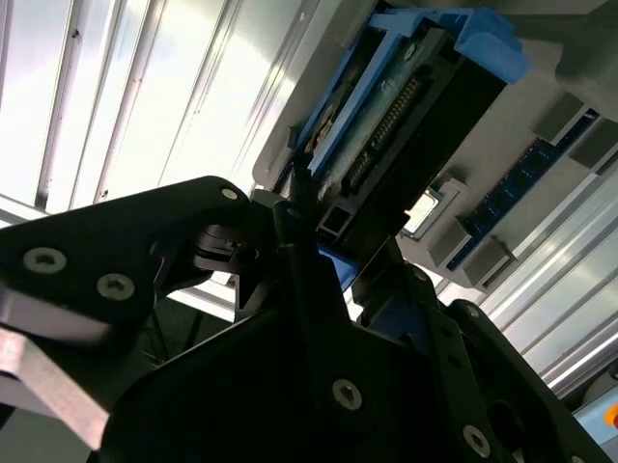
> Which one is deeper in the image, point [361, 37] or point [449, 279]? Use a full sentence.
Checking point [449, 279] against point [361, 37], the farther from the camera turns out to be point [449, 279].
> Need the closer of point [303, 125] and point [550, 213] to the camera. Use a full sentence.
Between point [303, 125] and point [550, 213], the one more in the foreground is point [303, 125].
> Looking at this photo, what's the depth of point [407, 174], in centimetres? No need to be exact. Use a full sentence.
The depth of point [407, 174] is 11 cm.
